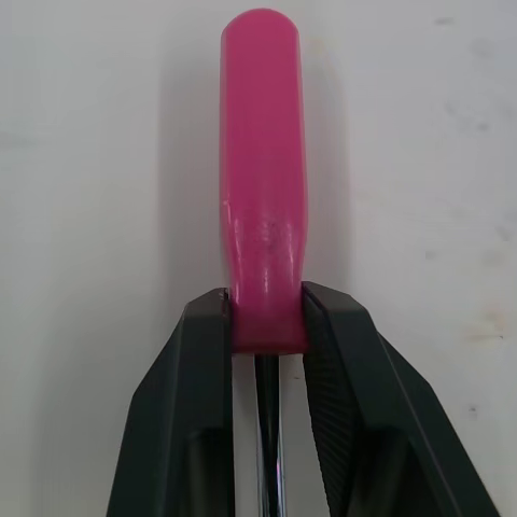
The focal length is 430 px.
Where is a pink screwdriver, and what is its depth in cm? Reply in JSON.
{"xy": [260, 162], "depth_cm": 9.4}
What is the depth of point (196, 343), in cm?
7.0
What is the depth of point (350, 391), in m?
0.062
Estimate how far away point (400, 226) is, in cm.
11.4
